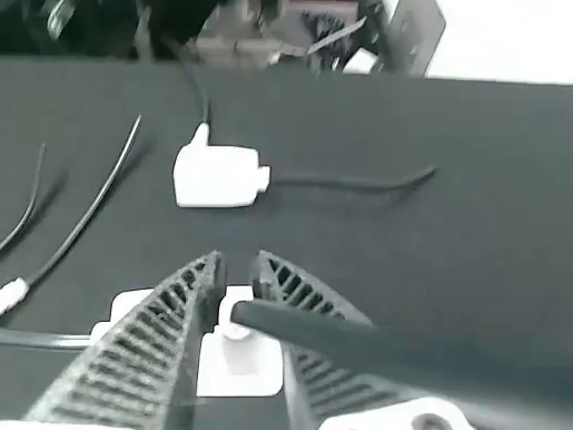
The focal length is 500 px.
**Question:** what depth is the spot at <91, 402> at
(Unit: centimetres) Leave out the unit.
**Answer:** 8.4

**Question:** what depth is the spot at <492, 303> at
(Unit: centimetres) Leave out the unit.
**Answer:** 29.5

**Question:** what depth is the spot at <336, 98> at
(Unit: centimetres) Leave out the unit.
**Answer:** 38.6

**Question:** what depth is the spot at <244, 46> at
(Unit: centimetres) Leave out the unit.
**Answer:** 150.2

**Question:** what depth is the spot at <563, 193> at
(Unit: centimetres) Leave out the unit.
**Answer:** 34.8

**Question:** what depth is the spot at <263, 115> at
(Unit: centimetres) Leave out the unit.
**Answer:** 37.0

